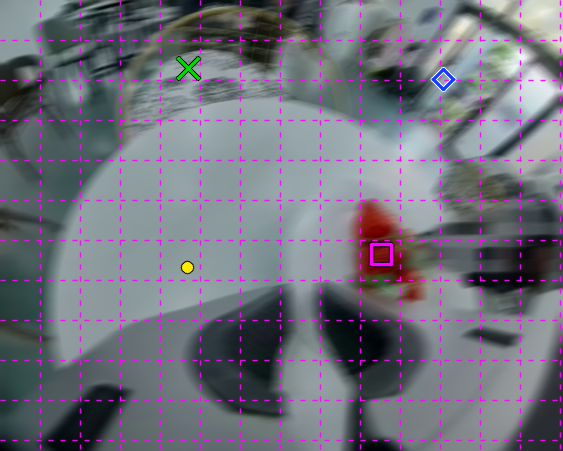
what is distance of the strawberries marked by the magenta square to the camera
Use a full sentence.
The strawberries marked by the magenta square sits 13 cm from the camera.
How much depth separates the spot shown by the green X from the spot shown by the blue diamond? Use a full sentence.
From the camera, the spot shown by the blue diamond is more distant than the spot shown by the green X by 113 cm.
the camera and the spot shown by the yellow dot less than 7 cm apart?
no
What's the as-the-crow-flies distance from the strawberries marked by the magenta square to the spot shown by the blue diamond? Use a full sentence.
The distance of the strawberries marked by the magenta square from the spot shown by the blue diamond is about 371 cm.
